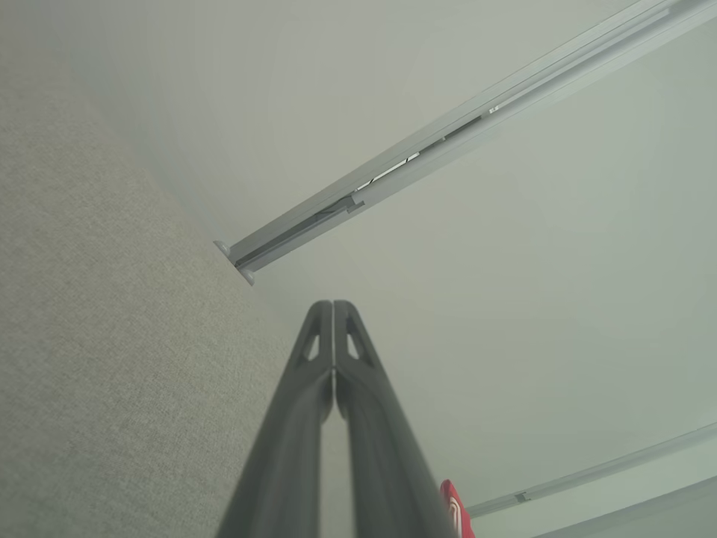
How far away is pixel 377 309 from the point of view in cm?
74.4

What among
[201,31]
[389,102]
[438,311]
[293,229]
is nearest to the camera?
[201,31]

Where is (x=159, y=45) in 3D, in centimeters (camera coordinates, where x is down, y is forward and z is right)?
(-31.2, 49.7, -27.6)

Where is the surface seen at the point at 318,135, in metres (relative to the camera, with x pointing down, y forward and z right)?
(-0.211, 0.587, -0.064)

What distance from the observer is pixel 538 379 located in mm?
839

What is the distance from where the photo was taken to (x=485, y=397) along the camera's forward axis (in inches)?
33.73

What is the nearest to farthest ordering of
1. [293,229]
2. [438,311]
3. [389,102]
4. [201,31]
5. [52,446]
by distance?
[52,446] → [201,31] → [389,102] → [293,229] → [438,311]

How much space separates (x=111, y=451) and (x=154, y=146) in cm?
51.2

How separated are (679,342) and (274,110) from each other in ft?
3.21

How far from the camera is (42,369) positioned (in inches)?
6.49

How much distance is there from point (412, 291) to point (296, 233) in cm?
25.5

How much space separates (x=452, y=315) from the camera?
0.76 m

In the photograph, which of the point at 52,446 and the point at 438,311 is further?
the point at 438,311

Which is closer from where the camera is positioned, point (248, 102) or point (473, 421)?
point (248, 102)

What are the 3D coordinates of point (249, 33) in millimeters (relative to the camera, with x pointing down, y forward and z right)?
(-327, 508, -152)

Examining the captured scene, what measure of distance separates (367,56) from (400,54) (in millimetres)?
50

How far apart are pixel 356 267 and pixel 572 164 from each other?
0.41 metres

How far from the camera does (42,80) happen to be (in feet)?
0.89

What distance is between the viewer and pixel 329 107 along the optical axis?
1.872ft

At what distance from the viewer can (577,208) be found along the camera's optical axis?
673 mm

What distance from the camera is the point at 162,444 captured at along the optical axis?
0.678 feet

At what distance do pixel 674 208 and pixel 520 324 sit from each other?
13.34 inches

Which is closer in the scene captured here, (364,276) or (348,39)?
(348,39)
